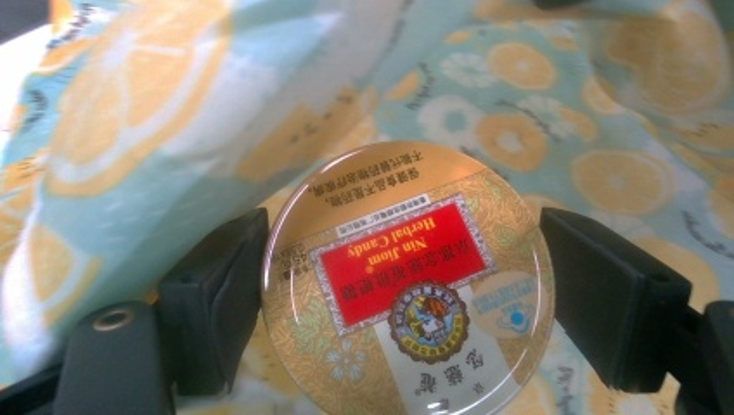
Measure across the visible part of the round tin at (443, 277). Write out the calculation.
Real size ≈ 6.0 cm
Edge pixels: (265, 277), (551, 277)
Size in pixels = 551 − 265 = 286 px
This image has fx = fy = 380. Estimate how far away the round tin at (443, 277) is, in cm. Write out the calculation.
Depth = focal length × real size / size in pixels = 380 × 6.0 / 286 = 8.0 cm
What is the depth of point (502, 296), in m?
0.08
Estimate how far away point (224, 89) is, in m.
0.07
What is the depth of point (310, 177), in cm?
8.4
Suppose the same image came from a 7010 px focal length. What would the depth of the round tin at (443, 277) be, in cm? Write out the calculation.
Depth = focal length × real size / size in pixels = 7010 × 6.0 / 286 = 147.1 cm
